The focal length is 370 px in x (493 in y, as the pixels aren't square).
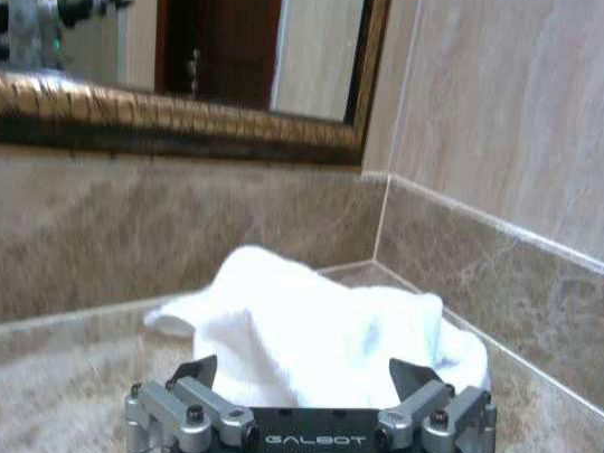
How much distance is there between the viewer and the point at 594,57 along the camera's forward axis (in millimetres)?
435

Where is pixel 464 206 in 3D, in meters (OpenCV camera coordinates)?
(0.237, -0.022, 0.547)

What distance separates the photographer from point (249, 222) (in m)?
0.435

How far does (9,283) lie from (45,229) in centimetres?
4.5

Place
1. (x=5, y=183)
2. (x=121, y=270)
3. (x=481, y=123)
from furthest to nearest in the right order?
(x=481, y=123), (x=121, y=270), (x=5, y=183)

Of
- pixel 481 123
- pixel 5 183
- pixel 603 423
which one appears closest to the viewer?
pixel 5 183

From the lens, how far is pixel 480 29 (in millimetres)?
525

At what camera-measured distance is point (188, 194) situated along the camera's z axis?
38.0 cm

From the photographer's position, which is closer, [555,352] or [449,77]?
[555,352]

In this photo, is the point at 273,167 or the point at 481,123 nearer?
the point at 273,167

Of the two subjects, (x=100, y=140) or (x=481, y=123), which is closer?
(x=100, y=140)

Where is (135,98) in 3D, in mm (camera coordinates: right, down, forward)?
(-151, -87, 326)

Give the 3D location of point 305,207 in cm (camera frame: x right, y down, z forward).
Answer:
(0.4, -1.9, 49.2)

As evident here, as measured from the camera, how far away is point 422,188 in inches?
23.43

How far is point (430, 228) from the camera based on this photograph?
583 mm

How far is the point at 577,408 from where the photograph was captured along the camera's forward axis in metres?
0.429

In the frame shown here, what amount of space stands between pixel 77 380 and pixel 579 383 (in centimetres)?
54.1

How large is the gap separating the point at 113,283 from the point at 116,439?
0.443 ft

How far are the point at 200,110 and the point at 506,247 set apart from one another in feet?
1.362

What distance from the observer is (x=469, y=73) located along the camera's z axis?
0.538m

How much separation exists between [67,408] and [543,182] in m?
0.546

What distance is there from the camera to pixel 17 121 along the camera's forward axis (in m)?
0.276

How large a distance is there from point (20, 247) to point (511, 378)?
531 mm
